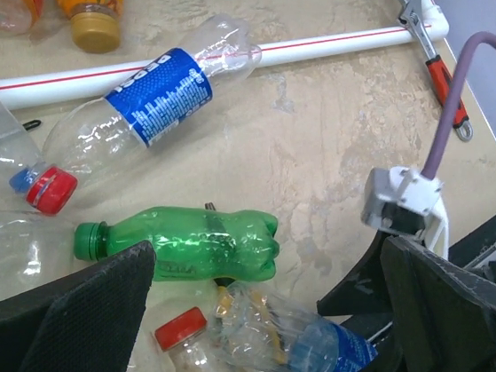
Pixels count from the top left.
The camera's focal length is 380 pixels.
Reading the picture upward from its lower edge, which comes last, the green bottle at pixel (212, 244) or the blue-labelled bottle at pixel (99, 138)?
the blue-labelled bottle

In which direction, leftward or rightward from the camera, would a sideways sweep of the green bottle at pixel (212, 244) bring it into contact with the green cap at pixel (89, 249)?
leftward

Sliding the camera sideways to centre the blue-labelled bottle at pixel (99, 138), which way should it move, left or right?
left

With y growing downward, would a filter keeping objects whose y is smaller than the y of the green cap at pixel (89, 249) keep the blue-labelled bottle at pixel (99, 138)?
yes

Should a gripper that must stay clear of the blue-labelled bottle at pixel (99, 138) avoid moving right from the green bottle at pixel (212, 244), as seen by the camera?
no

